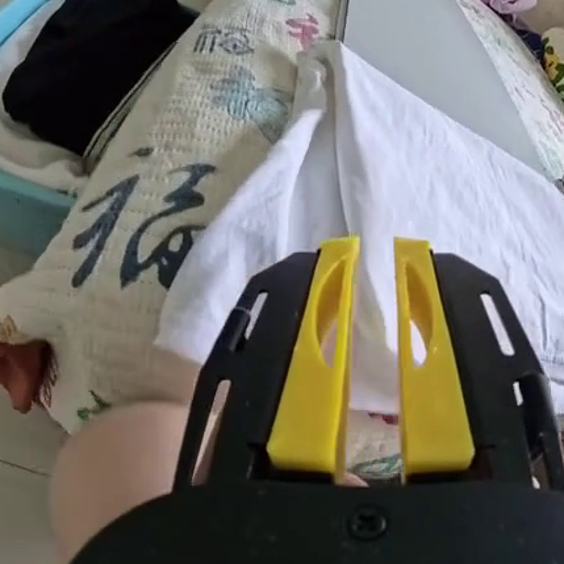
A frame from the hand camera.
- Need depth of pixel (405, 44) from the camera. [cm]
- 50.5 cm
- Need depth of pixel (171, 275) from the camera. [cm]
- 20.6 cm
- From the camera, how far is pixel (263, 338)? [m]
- 0.089 m
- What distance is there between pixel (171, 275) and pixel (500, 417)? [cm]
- 18.0 cm
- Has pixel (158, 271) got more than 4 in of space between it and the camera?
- yes
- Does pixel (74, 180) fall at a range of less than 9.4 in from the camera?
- no
